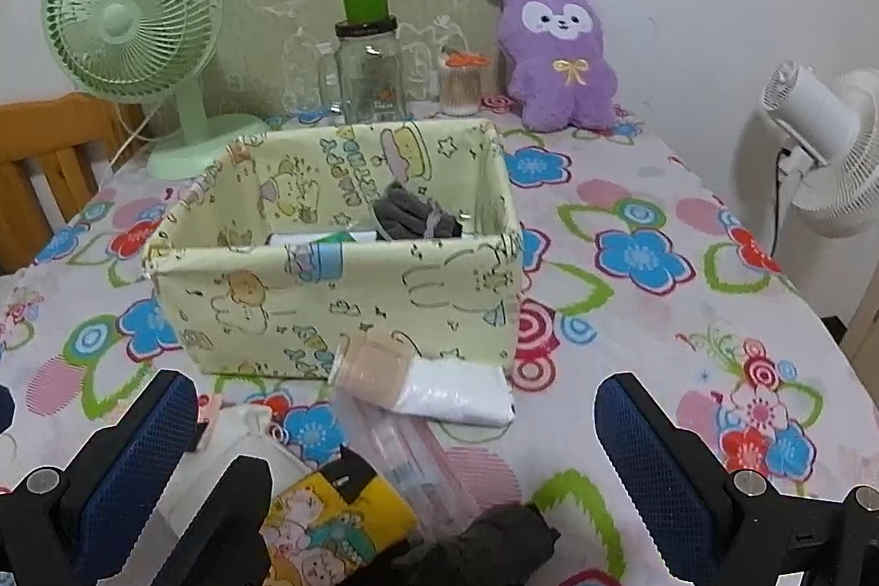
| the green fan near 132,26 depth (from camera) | 41.1 cm |
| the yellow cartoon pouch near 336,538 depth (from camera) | 15.5 cm |
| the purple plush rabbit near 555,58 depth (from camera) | 53.1 cm |
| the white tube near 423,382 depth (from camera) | 23.9 cm |
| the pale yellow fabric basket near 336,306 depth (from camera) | 24.3 cm |
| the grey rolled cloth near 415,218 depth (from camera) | 33.3 cm |
